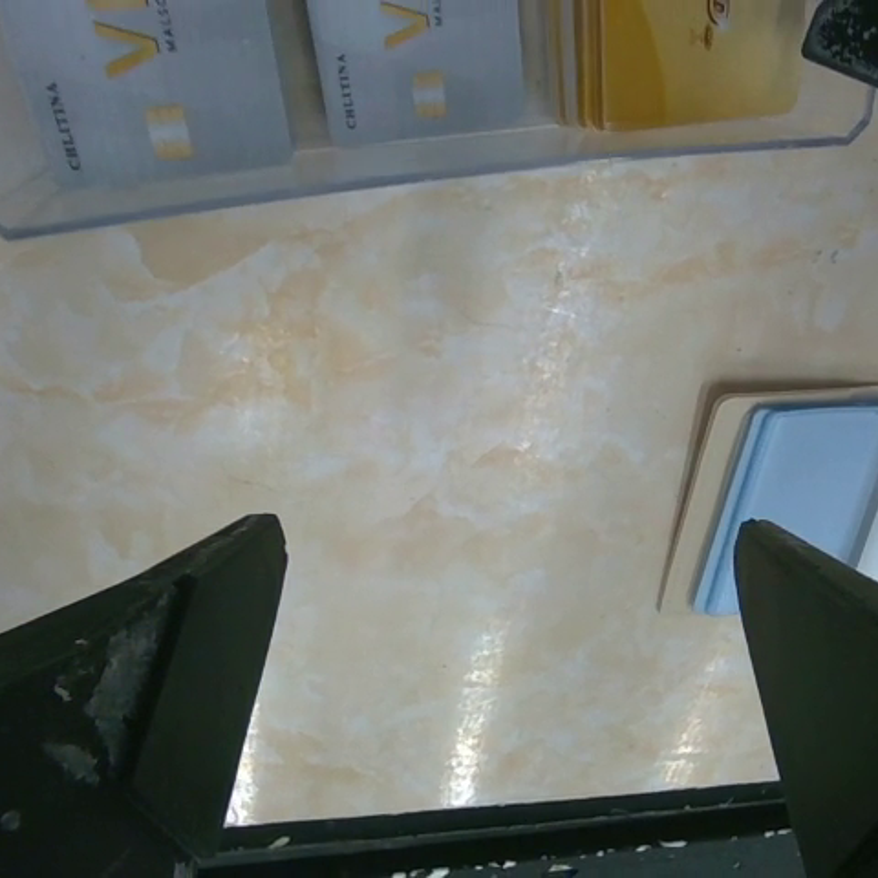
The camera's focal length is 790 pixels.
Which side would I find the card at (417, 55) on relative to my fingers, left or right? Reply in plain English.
The card at (417, 55) is positioned to the gripper's left.
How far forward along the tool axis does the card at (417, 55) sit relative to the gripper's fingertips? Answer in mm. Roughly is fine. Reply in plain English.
Moving straight along its axis, the tool tip reaches the level of the card at (417, 55) after 130 millimetres.
